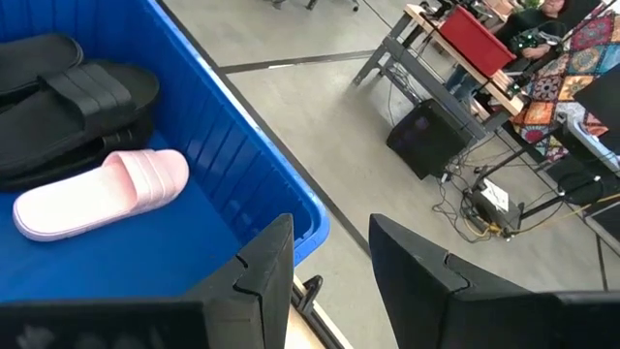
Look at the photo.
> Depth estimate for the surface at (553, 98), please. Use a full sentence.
The depth of the surface at (553, 98) is 4.05 metres.
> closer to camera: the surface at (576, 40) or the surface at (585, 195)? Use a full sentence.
The surface at (576, 40) and the surface at (585, 195) differ in depth, and the closer of them is the surface at (585, 195).
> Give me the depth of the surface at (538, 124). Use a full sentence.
The estimated depth of the surface at (538, 124) from the camera is 4.21 metres.
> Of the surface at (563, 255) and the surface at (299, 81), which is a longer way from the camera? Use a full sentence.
Comparing the surface at (299, 81) and the surface at (563, 255), the more distant object is the surface at (563, 255).
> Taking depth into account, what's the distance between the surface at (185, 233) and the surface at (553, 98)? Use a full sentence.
As the crow flies, the surface at (185, 233) to the surface at (553, 98) is 5.00 metres.
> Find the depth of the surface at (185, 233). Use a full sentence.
The estimated depth of the surface at (185, 233) from the camera is 0.54 metres.
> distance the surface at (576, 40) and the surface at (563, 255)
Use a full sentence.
The distance from the surface at (576, 40) to the surface at (563, 255) is 2.62 metres.
